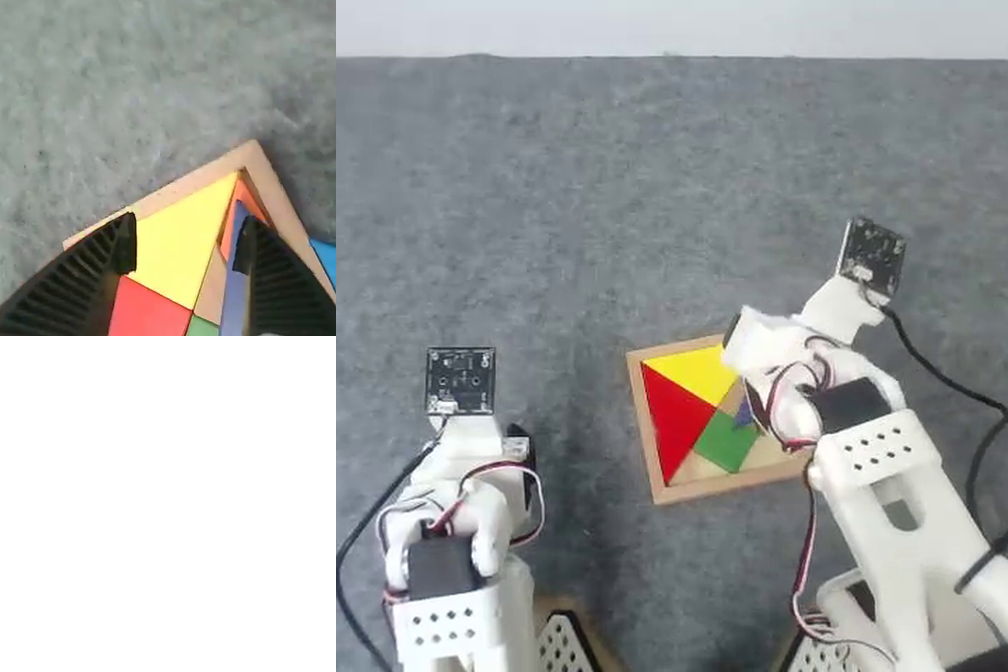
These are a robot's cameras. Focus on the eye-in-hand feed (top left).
The z-distance from the camera to the wooden tray located at x=159, y=193 is 203 millimetres.
The surface at x=248, y=100 appears at a camera distance of 191 millimetres.
The real-world distance between the surface at x=174, y=248 and the wooden tray located at x=159, y=193 is approximately 30 millimetres.
Along the camera's viewing axis, the surface at x=174, y=248 is 195 millimetres out.
From where the picture was taken, the surface at x=297, y=25 is about 183 millimetres away.
Along the camera's viewing axis, the surface at x=233, y=301 is 180 millimetres out.
The depth at the surface at x=42, y=95 is 259 millimetres.
